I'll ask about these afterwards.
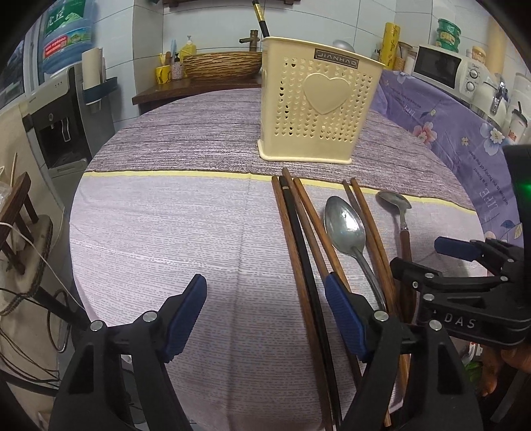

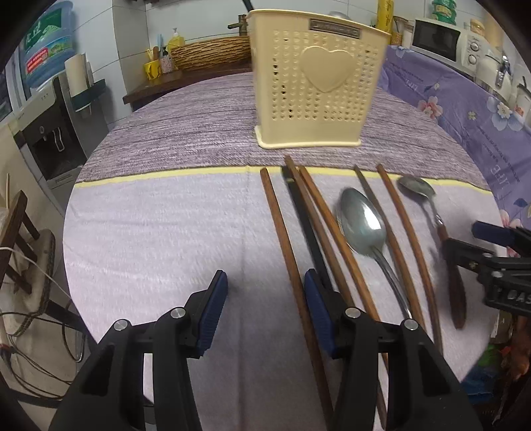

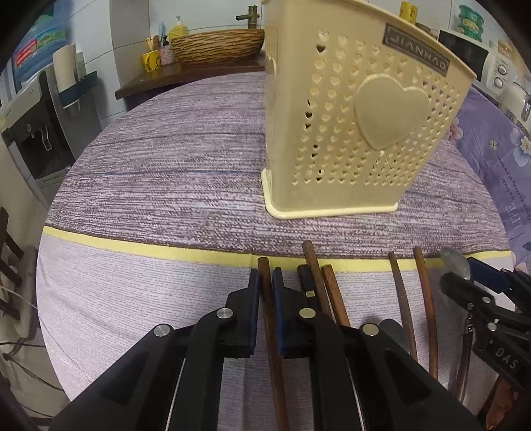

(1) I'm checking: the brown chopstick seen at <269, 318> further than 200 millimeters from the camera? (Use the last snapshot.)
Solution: no
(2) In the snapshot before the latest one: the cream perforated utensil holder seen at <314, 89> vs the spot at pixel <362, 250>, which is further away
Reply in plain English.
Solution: The cream perforated utensil holder seen at <314, 89> is farther.
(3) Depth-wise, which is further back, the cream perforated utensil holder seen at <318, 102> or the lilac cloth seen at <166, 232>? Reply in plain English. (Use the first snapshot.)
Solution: The cream perforated utensil holder, by depth.
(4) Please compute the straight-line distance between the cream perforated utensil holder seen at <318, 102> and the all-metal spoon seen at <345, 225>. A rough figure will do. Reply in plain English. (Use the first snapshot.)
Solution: About 141 millimeters, straight-line.
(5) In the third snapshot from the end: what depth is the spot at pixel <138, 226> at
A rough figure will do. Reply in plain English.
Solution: I'd estimate 164 millimeters.
